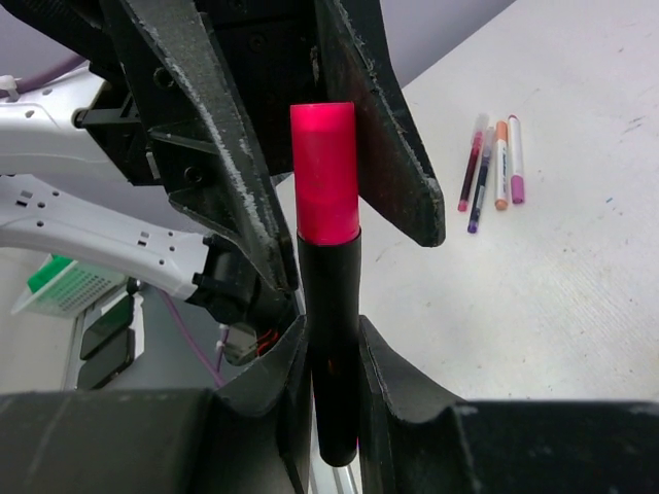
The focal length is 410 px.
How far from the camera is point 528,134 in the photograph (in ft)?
1.54

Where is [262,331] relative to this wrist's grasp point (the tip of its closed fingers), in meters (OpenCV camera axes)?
(-0.097, 0.084, 0.376)

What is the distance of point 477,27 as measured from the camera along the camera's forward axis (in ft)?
2.08

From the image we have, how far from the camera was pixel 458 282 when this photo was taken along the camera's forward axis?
0.43 meters

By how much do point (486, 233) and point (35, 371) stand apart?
0.98 metres

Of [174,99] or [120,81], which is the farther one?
[120,81]

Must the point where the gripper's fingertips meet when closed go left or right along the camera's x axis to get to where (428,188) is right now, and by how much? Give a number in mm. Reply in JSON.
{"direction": "right", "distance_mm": 19}

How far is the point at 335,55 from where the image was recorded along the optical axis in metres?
0.10

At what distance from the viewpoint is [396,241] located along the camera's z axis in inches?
19.96

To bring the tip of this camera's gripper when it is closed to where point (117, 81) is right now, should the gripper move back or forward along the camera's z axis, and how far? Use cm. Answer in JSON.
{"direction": "forward", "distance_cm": 6.4}

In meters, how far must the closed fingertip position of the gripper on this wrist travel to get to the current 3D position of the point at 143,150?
0.16

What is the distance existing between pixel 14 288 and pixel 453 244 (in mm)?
1100

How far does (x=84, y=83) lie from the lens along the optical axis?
25.0 cm

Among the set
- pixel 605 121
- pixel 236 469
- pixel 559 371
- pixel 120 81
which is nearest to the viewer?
pixel 236 469

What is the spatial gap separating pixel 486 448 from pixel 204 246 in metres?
0.44

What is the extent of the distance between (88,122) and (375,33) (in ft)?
0.67

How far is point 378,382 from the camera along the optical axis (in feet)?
0.28

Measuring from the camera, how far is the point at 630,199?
14.74 inches

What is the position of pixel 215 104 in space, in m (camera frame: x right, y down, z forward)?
(-0.025, -0.031, 0.083)

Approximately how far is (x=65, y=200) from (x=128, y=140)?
0.20 m

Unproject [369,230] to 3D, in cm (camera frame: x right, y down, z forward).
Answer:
(4.2, -3.1, 54.3)

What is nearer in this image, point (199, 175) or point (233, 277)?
point (199, 175)

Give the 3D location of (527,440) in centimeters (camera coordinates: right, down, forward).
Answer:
(1.5, 1.5, 3.1)

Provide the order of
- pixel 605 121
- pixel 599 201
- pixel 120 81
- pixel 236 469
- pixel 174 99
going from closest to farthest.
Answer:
1. pixel 236 469
2. pixel 174 99
3. pixel 120 81
4. pixel 599 201
5. pixel 605 121

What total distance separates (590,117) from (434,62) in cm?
30.5

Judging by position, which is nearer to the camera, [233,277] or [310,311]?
[310,311]

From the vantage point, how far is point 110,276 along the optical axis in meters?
0.83
